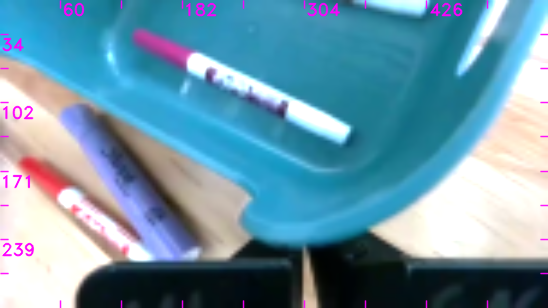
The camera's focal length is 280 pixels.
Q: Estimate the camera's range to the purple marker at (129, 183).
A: 0.14 m
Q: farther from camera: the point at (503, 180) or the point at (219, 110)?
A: the point at (219, 110)
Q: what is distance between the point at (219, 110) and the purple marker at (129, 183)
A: 0.06 m
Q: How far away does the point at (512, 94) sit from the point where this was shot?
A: 0.11 m
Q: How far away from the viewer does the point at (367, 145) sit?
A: 0.12 m
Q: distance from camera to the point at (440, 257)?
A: 0.11 m
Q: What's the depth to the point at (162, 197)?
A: 0.15 m
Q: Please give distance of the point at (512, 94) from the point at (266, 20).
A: 0.11 m
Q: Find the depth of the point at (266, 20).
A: 0.14 m
